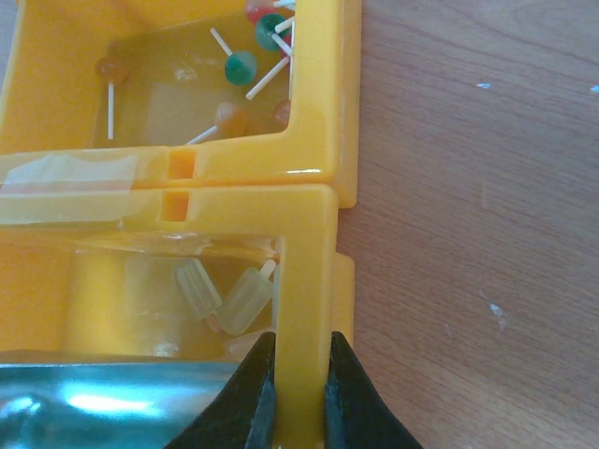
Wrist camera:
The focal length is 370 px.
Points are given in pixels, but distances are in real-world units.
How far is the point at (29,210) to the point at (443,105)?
Somewhere around 0.142 m.
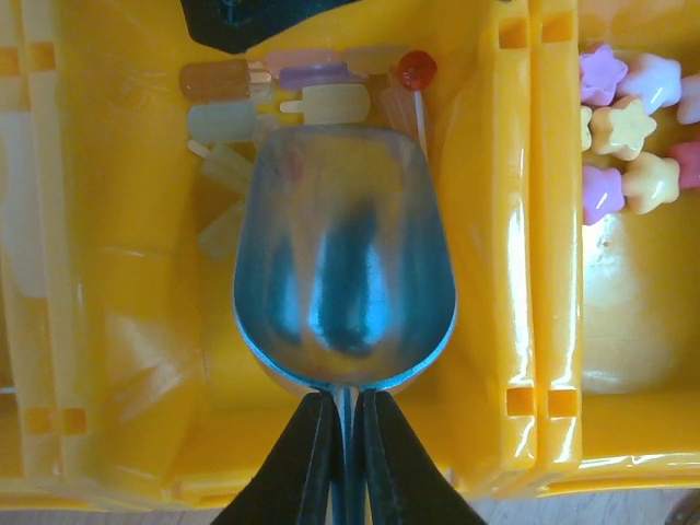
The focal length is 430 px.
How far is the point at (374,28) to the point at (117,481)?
Somewhere around 0.171 m.
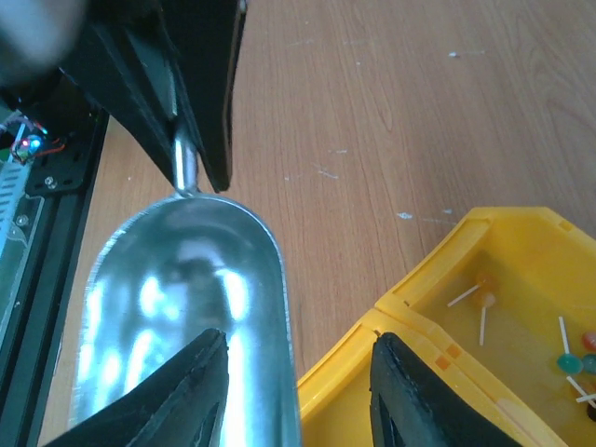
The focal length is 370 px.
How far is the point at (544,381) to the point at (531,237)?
Somewhere around 0.106 m.
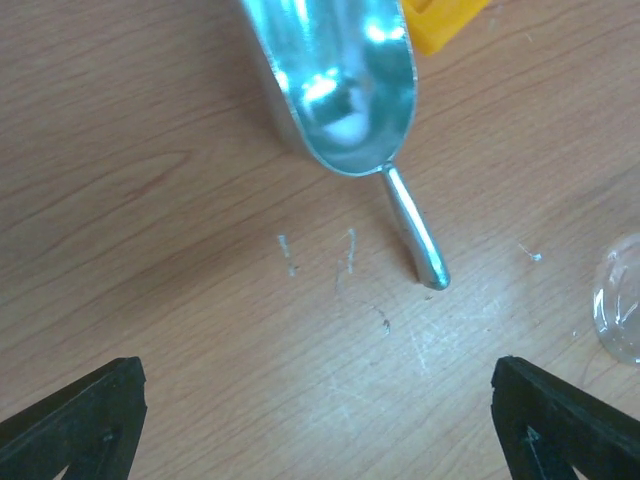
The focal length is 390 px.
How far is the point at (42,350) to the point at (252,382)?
Somewhere around 0.083 m.
